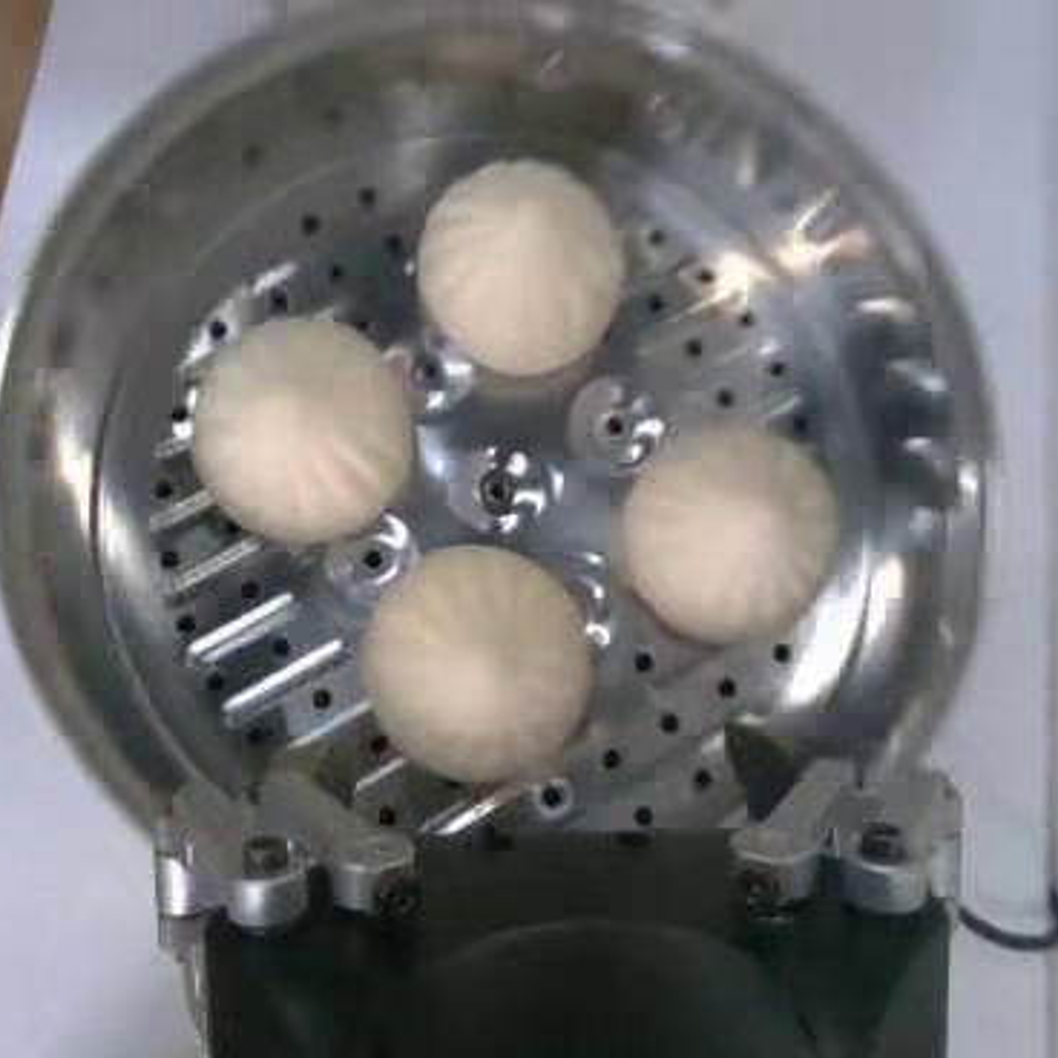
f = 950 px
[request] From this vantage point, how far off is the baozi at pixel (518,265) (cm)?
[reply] around 31.4 centimeters
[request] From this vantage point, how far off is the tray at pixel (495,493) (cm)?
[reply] around 34.6 centimeters
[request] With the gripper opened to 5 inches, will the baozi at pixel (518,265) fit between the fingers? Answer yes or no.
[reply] yes
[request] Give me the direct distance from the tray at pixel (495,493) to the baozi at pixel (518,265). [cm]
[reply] around 8.0 centimeters
